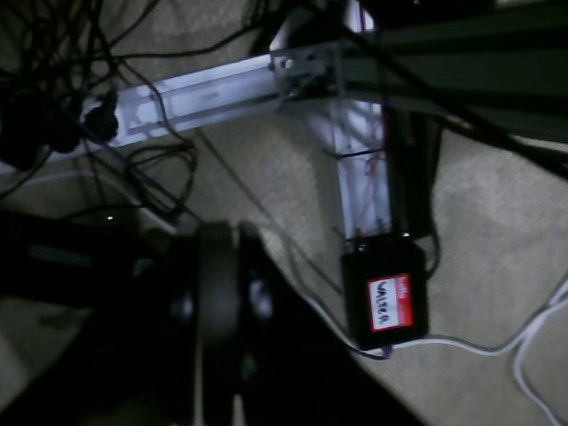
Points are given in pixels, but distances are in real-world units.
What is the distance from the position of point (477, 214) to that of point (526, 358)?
27.9cm

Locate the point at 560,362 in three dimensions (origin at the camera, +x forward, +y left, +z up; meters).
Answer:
(0.861, -0.458, -0.254)

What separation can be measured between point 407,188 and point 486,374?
416 millimetres

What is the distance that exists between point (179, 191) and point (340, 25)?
266 millimetres

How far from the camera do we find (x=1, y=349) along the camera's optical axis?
0.601 meters

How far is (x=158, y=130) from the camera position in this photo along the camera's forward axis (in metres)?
0.537

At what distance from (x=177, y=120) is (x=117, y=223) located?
0.537 feet

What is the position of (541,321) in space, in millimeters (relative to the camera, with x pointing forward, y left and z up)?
(832, -410, -178)

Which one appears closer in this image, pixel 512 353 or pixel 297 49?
pixel 297 49

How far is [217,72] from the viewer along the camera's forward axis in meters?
0.546

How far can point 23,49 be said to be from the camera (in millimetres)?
521

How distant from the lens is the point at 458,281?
2.575ft

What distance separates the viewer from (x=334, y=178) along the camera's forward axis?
2.040 feet

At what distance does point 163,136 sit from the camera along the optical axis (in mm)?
593

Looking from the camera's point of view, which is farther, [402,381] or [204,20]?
[402,381]

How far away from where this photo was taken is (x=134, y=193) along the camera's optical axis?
1.961 feet

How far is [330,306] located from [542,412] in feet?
1.551

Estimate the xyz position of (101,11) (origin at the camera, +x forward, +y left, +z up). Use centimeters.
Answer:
(53.7, 20.7, 22.7)

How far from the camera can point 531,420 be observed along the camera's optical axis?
2.904 feet

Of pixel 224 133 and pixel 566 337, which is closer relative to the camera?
pixel 224 133

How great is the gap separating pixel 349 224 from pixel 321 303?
142 mm
